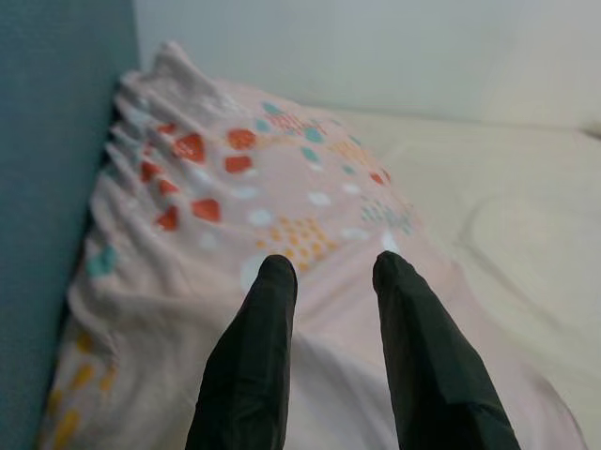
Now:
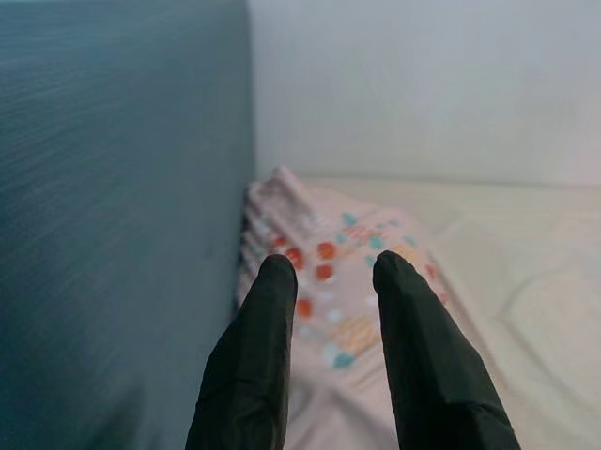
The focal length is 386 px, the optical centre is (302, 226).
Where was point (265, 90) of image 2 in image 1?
out of view
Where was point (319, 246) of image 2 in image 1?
[231, 132]
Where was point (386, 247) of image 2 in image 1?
[328, 142]
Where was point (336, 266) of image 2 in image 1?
[258, 157]
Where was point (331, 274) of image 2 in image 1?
[251, 166]
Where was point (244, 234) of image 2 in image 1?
[113, 128]
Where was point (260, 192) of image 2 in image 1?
[139, 79]
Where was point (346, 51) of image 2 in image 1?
out of view
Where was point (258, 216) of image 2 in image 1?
[135, 103]
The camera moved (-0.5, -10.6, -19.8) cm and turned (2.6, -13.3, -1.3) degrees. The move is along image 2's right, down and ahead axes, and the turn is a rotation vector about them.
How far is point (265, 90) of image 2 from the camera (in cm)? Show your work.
Match in image 1: out of view, so can't triangulate
Depth by eye ≈ 91.7 cm
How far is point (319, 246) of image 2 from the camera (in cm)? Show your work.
Match in image 1: (231, 132)
Lens distortion: small
With the camera's turn undone = (231, 132) rotated by (-2.6, 13.3, 1.3) degrees = (324, 151)
Shift in y = 151 - 246 = -95 px
Pixels from centre = 151 - 226 = -75 px
Depth = (focal length × move down - pixels from centre × move ahead) / shift = (386 × (-10.6) - (-75) × (-19.8)) / (-95) = (-4091.6 - 1485) / (-95) = -5576.6 / (-95) = 58.7 cm
